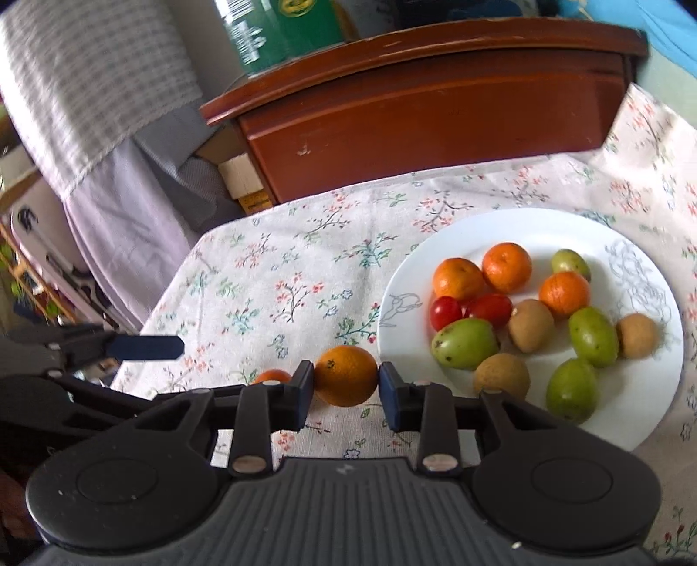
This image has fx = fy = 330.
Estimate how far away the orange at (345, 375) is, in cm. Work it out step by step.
Actual size ≈ 2.8 cm
Opposite edges: (345, 345), (347, 407)
Size in the image = √((347 − 345)² + (407 − 345)²) = 62 px
Depth = focal length × actual size / size in the image = 330 × 2.8 / 62 = 14.9 cm
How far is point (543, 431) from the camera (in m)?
0.06
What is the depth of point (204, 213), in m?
0.54
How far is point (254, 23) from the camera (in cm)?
22.5
